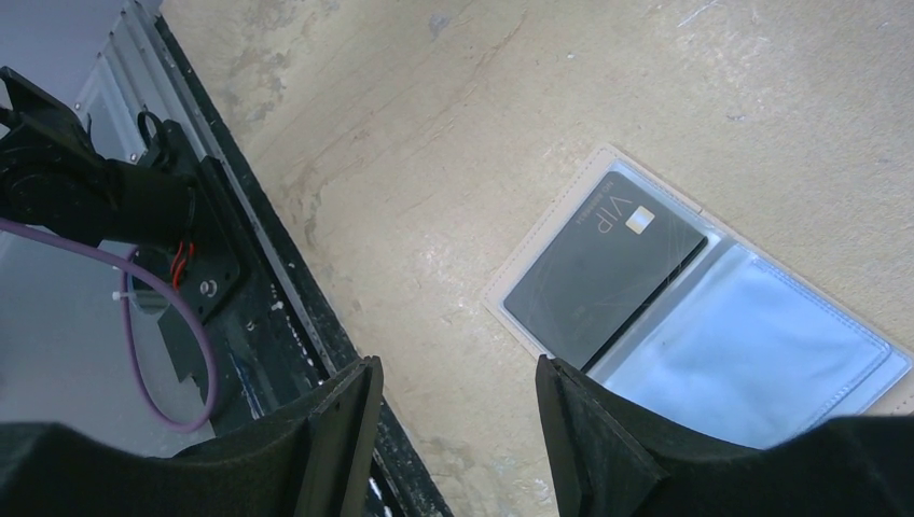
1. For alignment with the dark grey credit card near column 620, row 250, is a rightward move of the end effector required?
Yes
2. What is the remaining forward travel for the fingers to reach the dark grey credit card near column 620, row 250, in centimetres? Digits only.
7.0
